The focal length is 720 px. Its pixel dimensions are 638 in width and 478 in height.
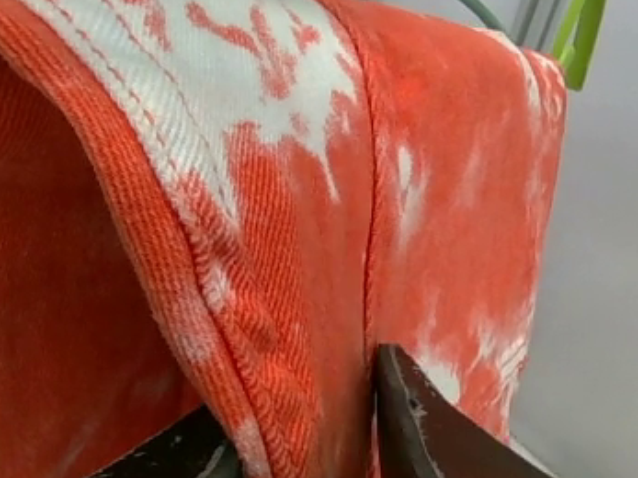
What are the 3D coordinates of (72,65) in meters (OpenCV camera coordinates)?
(-0.031, -0.022, 0.094)

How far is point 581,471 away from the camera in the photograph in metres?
0.725

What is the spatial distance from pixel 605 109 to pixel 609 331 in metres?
0.215

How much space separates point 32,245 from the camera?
123 millimetres

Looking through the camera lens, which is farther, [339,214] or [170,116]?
[339,214]

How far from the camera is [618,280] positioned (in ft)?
2.235

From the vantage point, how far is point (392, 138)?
13.8 centimetres

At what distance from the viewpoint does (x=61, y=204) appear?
122mm

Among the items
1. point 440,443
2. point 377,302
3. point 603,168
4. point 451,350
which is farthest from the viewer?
point 603,168

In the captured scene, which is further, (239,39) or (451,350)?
(451,350)

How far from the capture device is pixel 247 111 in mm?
109

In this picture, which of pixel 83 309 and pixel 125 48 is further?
pixel 83 309

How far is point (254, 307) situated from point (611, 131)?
2.142ft

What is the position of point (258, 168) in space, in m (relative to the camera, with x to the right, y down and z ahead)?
(-0.009, -0.010, 0.107)

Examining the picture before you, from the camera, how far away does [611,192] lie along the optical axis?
68.1 cm

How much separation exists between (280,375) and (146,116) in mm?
39

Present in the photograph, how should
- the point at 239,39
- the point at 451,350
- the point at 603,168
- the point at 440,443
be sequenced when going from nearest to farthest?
1. the point at 440,443
2. the point at 239,39
3. the point at 451,350
4. the point at 603,168

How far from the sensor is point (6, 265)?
0.122 metres

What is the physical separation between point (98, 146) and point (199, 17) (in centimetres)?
3.1

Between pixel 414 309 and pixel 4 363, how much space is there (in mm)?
79

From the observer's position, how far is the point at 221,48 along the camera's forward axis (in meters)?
0.111

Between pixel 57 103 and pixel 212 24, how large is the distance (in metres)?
0.030

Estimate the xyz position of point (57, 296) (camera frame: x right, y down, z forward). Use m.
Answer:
(-0.046, 0.010, 0.129)
